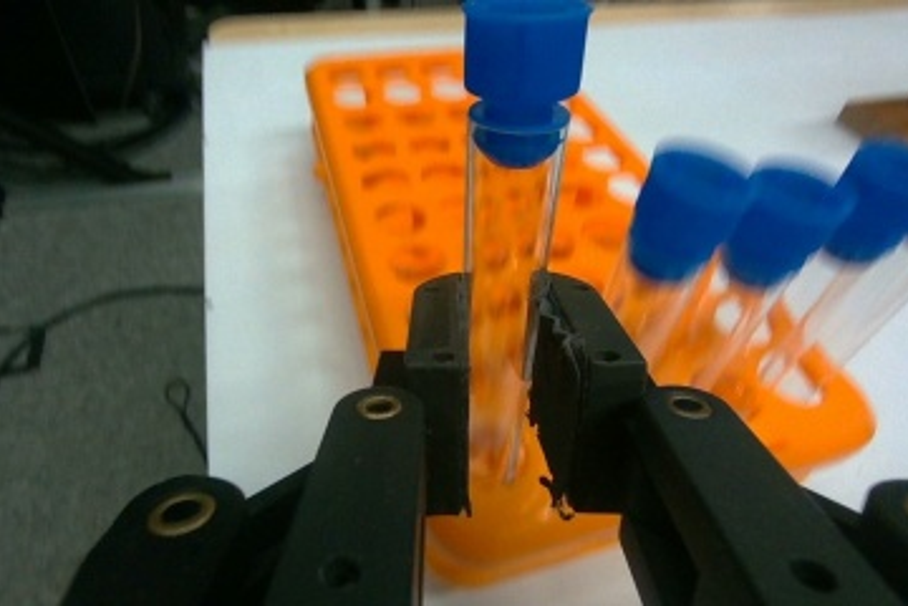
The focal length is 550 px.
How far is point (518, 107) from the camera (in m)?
0.066
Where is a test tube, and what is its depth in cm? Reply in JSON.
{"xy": [510, 119], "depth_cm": 6.7}
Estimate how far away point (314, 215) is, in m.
0.262
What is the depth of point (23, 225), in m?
1.158
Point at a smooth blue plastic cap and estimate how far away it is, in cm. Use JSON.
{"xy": [899, 183], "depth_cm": 9.2}
